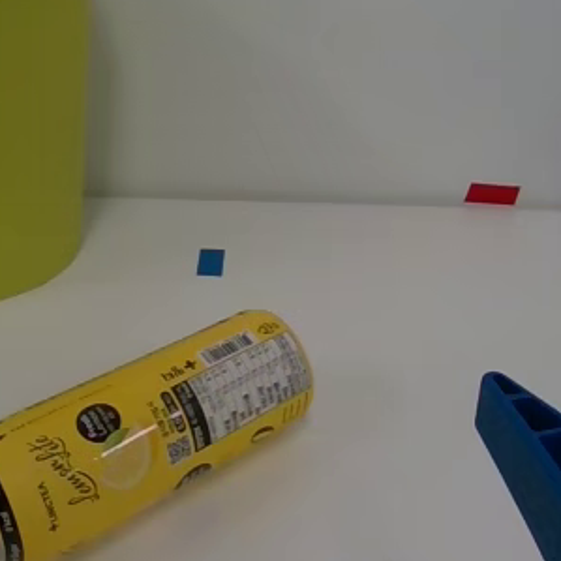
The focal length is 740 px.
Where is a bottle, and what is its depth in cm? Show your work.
Pixel: (51, 479)
Opposite edges: (62, 392), (127, 517)
Apparent size = sqrt((127 - 62)**2 + (517 - 392)**2) = 141 px
Real size ~ 6.1 cm
Distance = focal length * real size / apparent size = 740 * 6.1 / 141 = 32.0 cm
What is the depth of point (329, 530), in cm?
34.5
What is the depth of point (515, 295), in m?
0.53
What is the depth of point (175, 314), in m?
0.50
